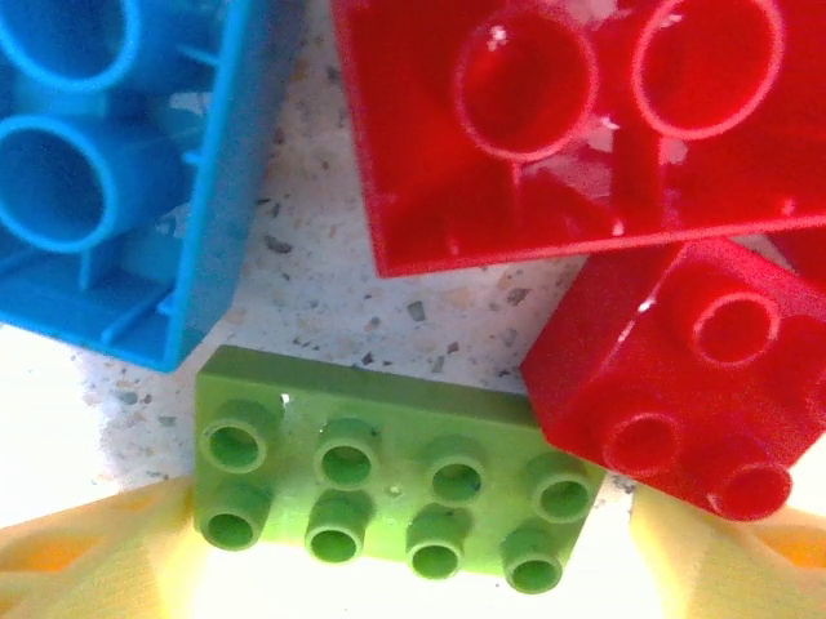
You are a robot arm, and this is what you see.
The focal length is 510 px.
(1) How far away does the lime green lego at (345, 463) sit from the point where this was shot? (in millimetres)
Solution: 75 mm
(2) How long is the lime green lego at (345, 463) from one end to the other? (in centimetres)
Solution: 5.6 cm
